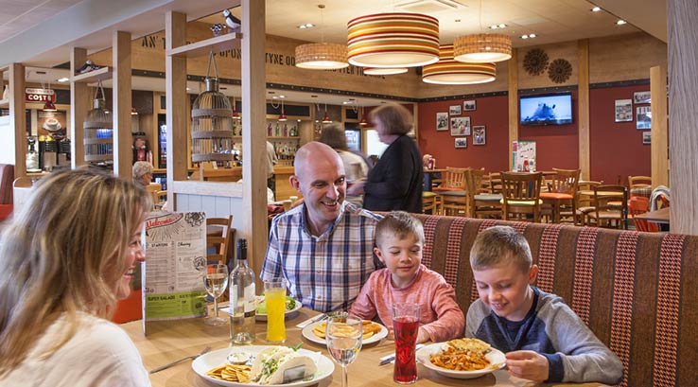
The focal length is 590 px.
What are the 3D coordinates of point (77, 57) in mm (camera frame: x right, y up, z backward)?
(-3001, 1503, -6527)

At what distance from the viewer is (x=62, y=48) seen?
6668 mm

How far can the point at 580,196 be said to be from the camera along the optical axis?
9.03 m

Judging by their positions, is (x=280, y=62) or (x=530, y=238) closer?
(x=530, y=238)

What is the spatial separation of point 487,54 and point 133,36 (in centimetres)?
414

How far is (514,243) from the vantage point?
1.76 m

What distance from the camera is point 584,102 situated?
1169 centimetres

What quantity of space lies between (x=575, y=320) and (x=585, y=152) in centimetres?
1094

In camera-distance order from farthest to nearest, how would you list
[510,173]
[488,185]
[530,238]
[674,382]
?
[488,185] > [510,173] > [530,238] > [674,382]

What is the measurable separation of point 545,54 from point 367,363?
11721mm

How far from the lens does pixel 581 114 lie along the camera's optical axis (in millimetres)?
11773

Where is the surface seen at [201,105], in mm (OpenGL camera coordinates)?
(-1068, 639, -4293)

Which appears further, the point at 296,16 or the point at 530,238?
the point at 296,16

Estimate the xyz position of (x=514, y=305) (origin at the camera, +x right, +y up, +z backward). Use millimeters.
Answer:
(484, -327, -1734)

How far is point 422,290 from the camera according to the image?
2.08 meters

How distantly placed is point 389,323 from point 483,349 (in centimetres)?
62

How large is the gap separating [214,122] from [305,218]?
2066 millimetres

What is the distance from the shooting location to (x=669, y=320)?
190 cm

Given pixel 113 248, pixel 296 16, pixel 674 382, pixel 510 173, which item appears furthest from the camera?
pixel 296 16

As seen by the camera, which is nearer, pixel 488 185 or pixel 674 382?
pixel 674 382

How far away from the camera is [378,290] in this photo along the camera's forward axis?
2184 mm

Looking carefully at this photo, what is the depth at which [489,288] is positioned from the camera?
1738 mm

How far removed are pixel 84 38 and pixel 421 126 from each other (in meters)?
9.52
